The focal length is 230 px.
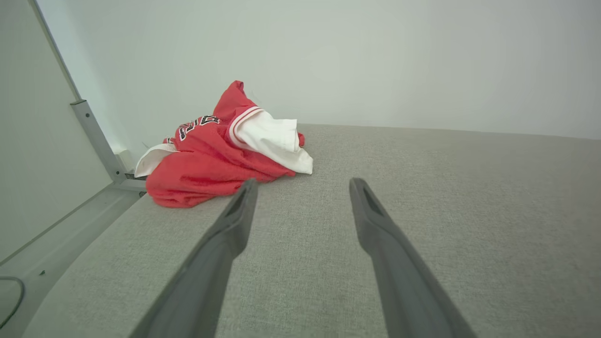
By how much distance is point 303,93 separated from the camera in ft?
2.12

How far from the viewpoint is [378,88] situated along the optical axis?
0.61 m

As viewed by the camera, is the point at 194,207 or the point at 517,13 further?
the point at 517,13

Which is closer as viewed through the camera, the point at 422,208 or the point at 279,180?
the point at 422,208

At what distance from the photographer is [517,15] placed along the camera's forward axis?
0.47 metres

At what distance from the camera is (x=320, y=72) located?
2.007 feet

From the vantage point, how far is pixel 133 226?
28.0 centimetres

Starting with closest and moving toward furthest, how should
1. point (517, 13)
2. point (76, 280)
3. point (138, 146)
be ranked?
point (76, 280) → point (517, 13) → point (138, 146)

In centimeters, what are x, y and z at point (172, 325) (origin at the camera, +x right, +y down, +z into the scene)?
(-3.0, 3.5, 5.2)

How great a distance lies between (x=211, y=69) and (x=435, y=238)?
70.3 centimetres

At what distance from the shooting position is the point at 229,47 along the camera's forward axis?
2.031 ft

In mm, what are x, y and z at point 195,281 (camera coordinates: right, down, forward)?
(-29, 28, 62)

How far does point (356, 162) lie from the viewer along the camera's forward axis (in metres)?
0.34

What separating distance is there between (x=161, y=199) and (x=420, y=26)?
650mm

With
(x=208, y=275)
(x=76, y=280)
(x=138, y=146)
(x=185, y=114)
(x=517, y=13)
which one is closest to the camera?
(x=208, y=275)

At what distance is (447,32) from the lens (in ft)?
1.69

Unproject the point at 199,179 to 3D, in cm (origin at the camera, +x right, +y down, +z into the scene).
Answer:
(-12.7, 0.0, 28.3)

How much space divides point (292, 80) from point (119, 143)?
0.73 metres

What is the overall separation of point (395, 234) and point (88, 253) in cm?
34.1

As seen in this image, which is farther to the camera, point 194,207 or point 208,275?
point 194,207

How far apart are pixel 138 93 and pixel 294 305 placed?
33.95 inches

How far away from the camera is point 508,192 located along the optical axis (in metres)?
0.27

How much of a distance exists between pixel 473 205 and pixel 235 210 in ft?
0.91
